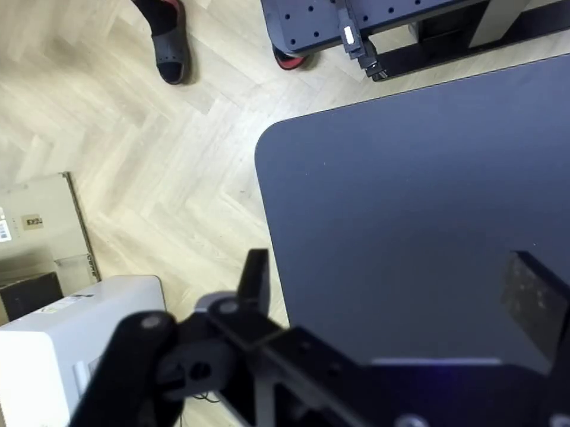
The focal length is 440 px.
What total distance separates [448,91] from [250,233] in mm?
994

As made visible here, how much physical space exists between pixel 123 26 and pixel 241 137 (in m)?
0.547

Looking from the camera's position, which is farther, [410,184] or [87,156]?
[87,156]

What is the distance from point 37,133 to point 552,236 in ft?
5.600

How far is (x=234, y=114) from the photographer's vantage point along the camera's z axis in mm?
1405

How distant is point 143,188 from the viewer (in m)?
1.560

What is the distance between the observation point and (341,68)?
4.188 ft

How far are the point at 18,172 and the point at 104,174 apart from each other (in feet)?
1.257

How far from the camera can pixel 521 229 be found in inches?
21.58

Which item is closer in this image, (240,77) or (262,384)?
(262,384)

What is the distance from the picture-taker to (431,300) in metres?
0.599

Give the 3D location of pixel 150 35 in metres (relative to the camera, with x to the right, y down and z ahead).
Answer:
(-0.436, -0.580, 1.449)

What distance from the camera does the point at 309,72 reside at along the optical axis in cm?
130.9

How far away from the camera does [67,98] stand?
5.215 feet

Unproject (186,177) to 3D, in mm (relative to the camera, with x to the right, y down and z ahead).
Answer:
(-334, -124, 1499)

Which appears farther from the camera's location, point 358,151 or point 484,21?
point 484,21

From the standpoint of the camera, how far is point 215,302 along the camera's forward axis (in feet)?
0.386

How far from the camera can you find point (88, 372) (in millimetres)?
1256

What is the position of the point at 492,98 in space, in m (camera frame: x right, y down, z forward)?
(0.258, -0.144, 0.529)

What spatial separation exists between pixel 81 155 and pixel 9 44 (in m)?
0.472

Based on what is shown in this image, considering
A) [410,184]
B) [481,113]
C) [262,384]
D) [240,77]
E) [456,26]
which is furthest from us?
[240,77]

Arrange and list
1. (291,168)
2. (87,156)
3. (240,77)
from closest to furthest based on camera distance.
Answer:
(291,168)
(240,77)
(87,156)

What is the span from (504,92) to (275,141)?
303mm
